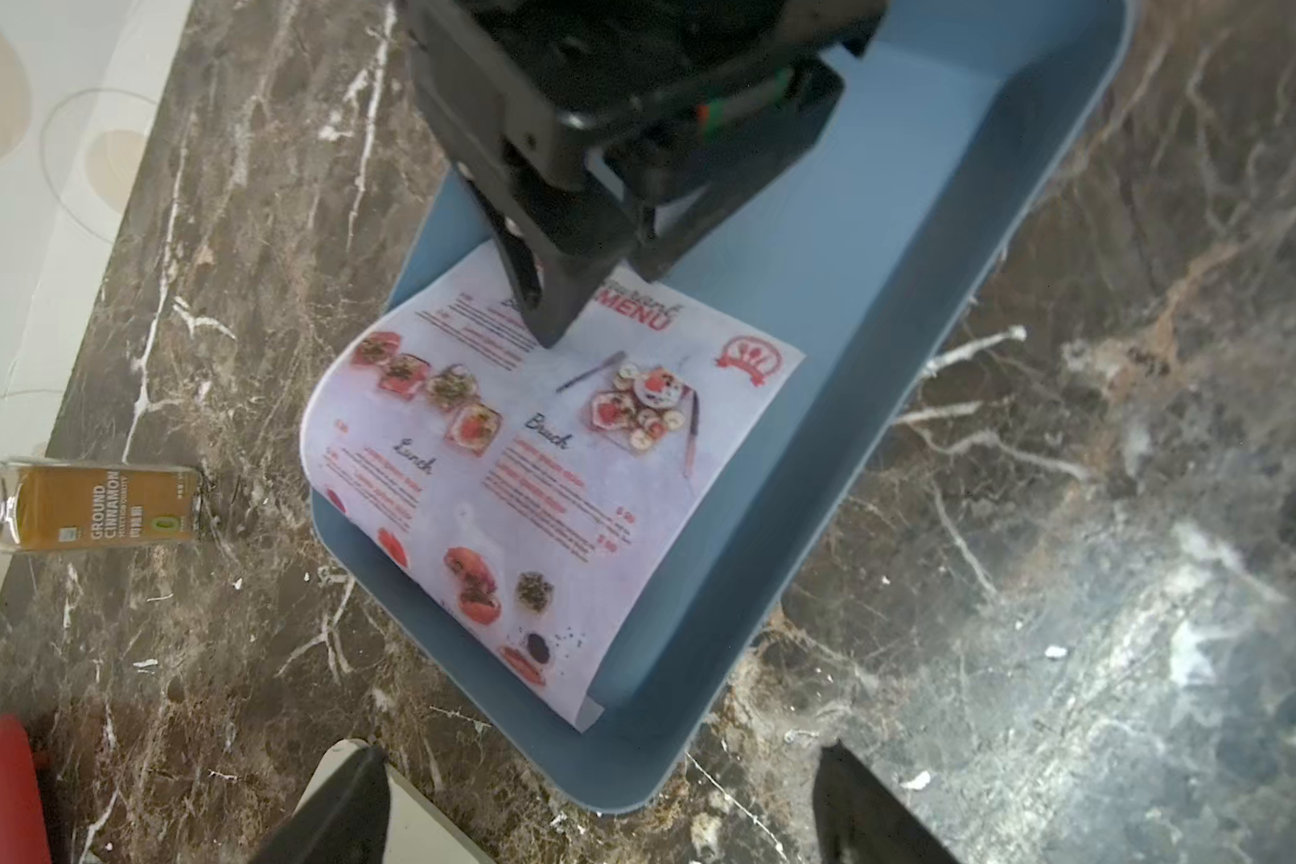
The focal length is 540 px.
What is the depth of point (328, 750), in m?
0.282
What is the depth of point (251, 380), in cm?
31.9
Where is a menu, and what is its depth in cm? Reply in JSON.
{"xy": [524, 466], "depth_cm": 17.3}
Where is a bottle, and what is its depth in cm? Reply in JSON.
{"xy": [20, 504], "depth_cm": 25.7}
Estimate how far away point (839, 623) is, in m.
0.189
